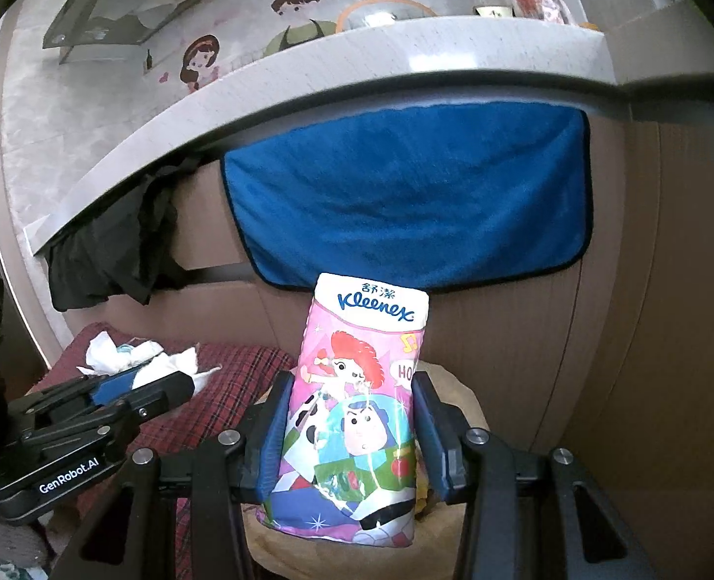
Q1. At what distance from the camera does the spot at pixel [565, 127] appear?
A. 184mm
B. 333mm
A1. A. 184mm

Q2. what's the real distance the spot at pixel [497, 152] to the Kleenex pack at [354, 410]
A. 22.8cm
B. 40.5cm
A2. A. 22.8cm

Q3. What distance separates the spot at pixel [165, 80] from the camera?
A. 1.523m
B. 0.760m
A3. B. 0.760m

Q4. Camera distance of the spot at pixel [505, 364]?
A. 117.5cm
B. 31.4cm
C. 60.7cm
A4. B. 31.4cm

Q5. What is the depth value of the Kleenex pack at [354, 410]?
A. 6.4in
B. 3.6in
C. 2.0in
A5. B. 3.6in

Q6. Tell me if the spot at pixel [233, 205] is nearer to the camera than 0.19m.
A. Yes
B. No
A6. B. No

